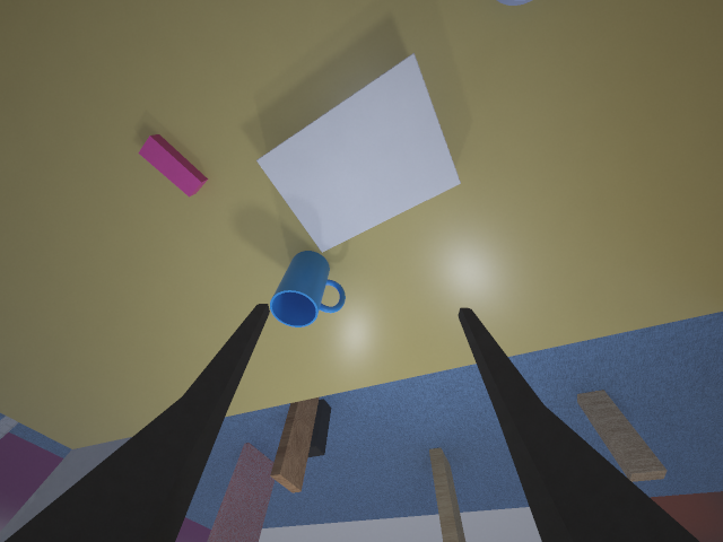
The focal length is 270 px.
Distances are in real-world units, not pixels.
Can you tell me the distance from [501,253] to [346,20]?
0.383 metres

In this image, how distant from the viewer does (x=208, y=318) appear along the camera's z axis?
1.833 ft

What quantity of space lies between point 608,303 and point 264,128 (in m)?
0.649

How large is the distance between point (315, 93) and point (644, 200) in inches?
19.22

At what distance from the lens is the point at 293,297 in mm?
445

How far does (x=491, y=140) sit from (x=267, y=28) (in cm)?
30.4

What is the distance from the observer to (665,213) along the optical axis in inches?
15.67

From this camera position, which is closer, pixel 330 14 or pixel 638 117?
pixel 330 14

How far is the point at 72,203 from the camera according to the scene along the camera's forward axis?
1.419 feet

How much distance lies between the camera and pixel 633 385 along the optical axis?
6.313 ft

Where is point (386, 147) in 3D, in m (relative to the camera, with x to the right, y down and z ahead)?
(0.031, -0.151, 0.326)

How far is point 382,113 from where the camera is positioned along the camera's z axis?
1.008 feet

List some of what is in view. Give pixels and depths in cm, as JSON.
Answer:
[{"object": "block", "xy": [172, 165], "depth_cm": 37.5}, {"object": "box", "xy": [364, 158], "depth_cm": 33.4}, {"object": "mug", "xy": [308, 283], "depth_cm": 38.7}]

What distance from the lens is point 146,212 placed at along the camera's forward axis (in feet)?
1.428

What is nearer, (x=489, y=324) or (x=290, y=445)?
(x=489, y=324)

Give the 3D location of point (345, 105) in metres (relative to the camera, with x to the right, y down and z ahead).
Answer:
(-0.019, -0.189, 0.305)

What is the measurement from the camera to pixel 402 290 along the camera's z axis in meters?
0.496

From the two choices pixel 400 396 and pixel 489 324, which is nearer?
pixel 489 324
